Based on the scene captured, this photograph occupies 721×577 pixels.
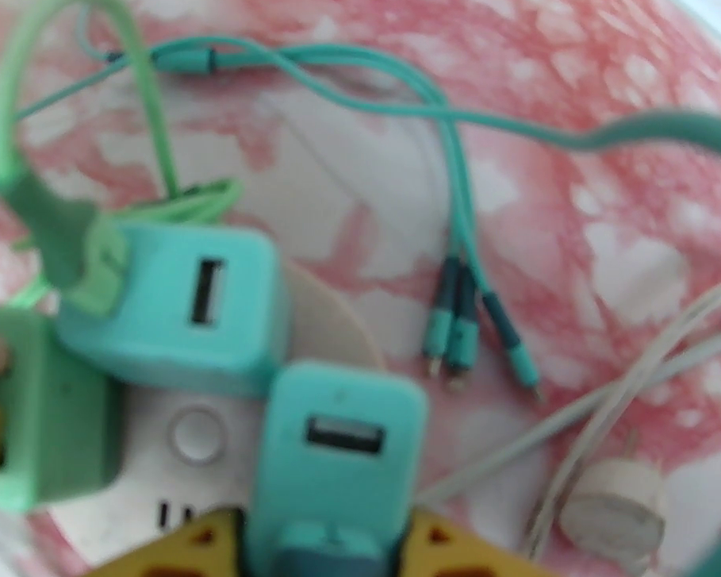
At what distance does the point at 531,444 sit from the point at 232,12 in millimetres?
195

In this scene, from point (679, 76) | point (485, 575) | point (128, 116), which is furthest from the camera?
point (679, 76)

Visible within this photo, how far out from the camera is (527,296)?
0.171 m

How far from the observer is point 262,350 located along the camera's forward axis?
0.281ft

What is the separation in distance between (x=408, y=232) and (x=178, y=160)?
0.082 m

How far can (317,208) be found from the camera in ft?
0.561

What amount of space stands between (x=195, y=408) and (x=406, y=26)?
0.162 metres

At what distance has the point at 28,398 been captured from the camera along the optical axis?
7.9 centimetres

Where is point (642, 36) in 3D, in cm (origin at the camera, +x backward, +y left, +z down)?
(-20.7, -14.1, -12.2)

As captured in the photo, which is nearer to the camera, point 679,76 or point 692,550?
point 692,550

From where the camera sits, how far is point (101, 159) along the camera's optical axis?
168mm

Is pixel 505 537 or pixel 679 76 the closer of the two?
pixel 505 537

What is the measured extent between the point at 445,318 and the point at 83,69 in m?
0.167

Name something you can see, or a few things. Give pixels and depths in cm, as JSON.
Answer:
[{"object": "loose white round plug", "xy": [610, 505], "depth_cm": 12.8}, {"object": "teal plug", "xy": [338, 432], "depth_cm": 8.1}]

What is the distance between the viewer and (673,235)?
0.183 meters

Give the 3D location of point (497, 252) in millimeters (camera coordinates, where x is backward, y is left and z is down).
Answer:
(-174, -46, -12)

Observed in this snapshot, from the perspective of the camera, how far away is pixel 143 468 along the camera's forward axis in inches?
4.60

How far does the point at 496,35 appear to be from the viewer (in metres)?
0.195
